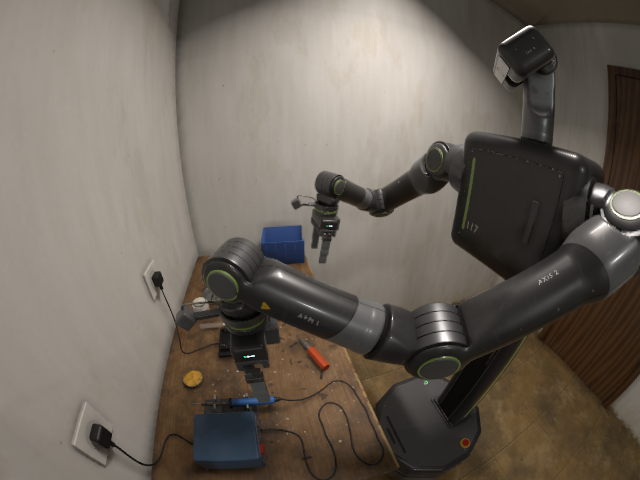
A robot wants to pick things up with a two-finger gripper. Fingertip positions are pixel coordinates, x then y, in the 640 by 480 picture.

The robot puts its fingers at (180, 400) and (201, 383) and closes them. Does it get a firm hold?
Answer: No

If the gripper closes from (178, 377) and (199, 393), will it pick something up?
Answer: No

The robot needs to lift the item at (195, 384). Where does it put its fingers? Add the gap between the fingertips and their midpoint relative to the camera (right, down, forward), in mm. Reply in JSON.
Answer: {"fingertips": [[181, 385], [205, 371]], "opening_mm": 78, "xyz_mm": [-328, 360, 521]}

